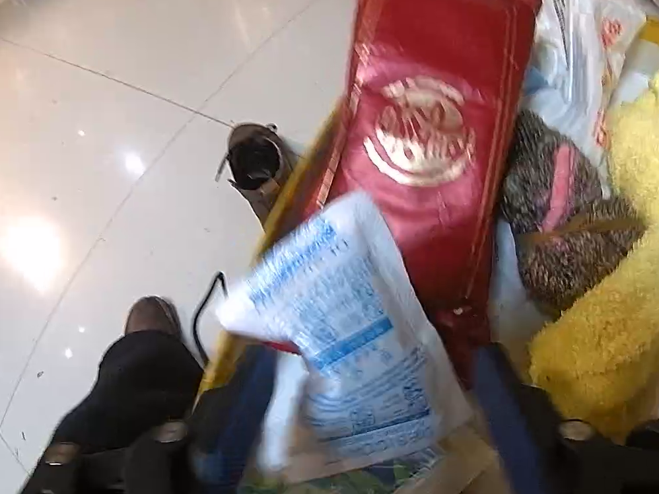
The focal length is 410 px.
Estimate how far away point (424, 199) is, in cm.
13.4
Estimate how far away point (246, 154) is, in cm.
55.0
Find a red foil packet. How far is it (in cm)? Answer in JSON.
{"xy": [443, 37], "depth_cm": 13.7}
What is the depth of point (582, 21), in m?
0.159
